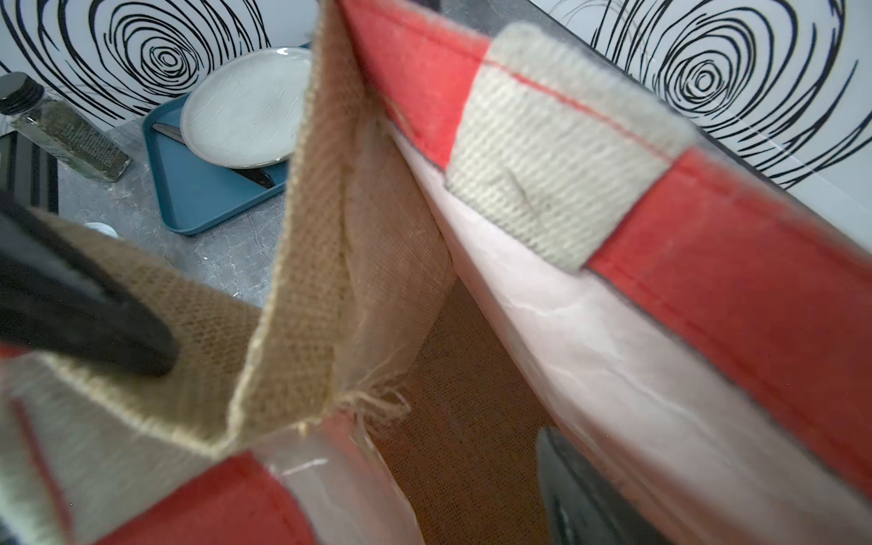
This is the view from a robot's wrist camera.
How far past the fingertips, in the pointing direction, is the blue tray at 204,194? 29.4 centimeters
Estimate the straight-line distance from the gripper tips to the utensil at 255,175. 37.3 centimeters
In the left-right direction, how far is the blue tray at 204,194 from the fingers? left: 26.6 centimeters
